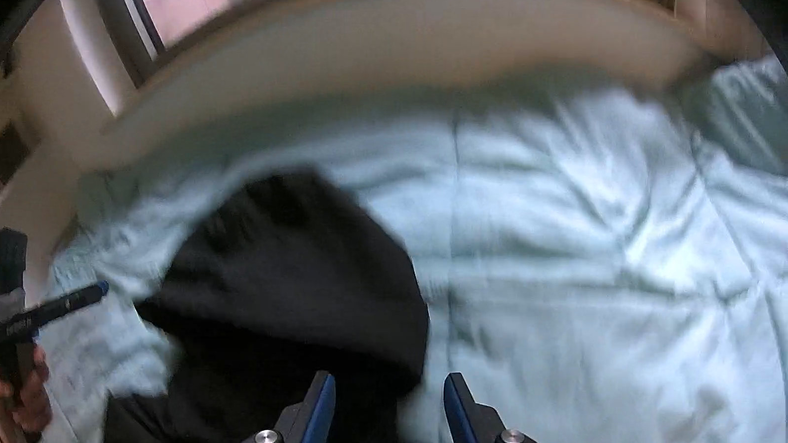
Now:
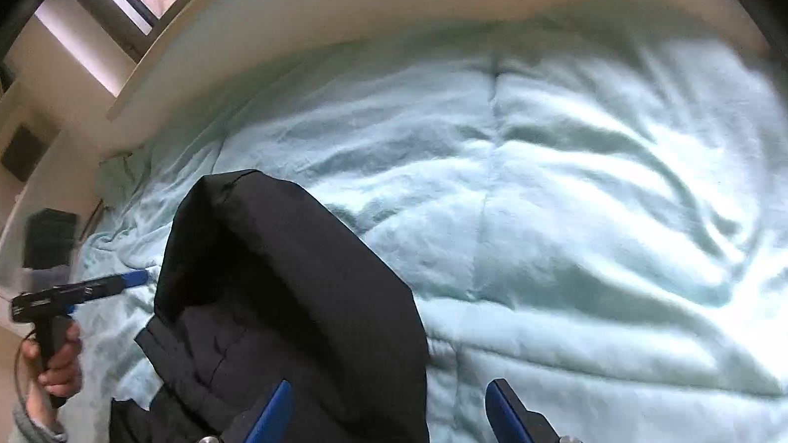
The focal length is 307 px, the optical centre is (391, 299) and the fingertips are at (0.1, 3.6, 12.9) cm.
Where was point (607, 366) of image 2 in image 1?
[546, 289]
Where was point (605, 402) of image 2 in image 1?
[550, 312]
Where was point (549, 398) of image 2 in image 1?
[511, 312]
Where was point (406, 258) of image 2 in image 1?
[402, 235]
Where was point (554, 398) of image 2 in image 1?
[515, 312]
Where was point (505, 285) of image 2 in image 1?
[471, 248]
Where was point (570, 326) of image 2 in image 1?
[518, 268]
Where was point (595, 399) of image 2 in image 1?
[543, 310]
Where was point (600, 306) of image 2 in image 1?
[537, 255]
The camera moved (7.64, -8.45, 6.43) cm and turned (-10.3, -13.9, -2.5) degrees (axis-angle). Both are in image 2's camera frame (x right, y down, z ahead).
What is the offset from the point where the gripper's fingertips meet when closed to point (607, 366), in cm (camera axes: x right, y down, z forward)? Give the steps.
Same point in image 1: (546, 289)
Lens distortion: too large to triangulate
Depth by eye ≈ 14.4 cm
Right of the camera ≈ 12.7 cm
Down from the camera ≈ 3.9 cm
From the fingertips = (right, down, depth) − fingertips = (12.7, 3.9, 14.4) − (0.1, 3.6, 12.9) = (12.6, 0.3, 1.5) cm
Between the fingers? no
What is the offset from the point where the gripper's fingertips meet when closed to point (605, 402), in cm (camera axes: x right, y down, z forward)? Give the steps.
Same point in image 1: (550, 312)
Lens distortion: too large to triangulate
Depth by eye ≈ 13.9 cm
Right of the camera ≈ 12.5 cm
Down from the camera ≈ 6.0 cm
From the fingertips = (right, down, depth) − fingertips = (12.5, 6.0, 13.9) − (0.1, 3.6, 12.9) = (12.4, 2.4, 1.0) cm
Between the fingers? no
